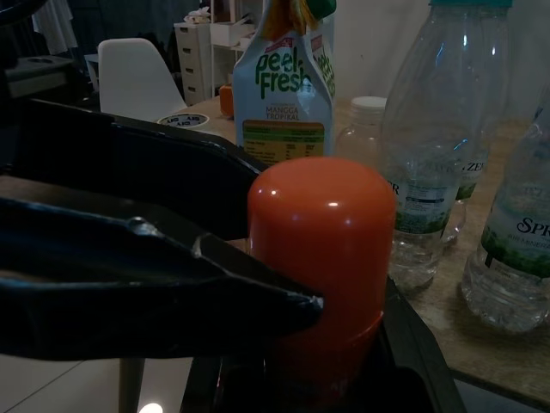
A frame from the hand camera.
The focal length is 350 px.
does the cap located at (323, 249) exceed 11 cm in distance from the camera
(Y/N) N
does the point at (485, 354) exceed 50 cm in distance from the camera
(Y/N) N
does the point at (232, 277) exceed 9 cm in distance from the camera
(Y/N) N
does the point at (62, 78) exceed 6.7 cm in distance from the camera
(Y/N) Y
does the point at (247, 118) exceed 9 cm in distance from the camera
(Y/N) Y
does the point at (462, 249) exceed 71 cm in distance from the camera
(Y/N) N
